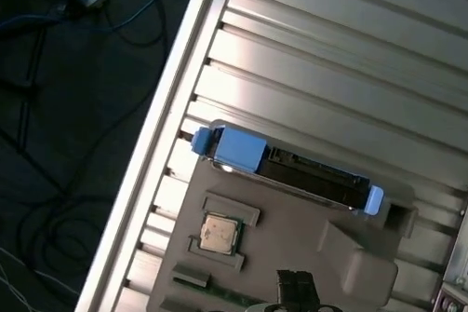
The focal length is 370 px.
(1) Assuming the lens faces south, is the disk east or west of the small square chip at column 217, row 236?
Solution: west
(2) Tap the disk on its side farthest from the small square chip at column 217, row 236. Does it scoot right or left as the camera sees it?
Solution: left
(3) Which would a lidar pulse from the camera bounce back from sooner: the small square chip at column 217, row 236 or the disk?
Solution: the disk
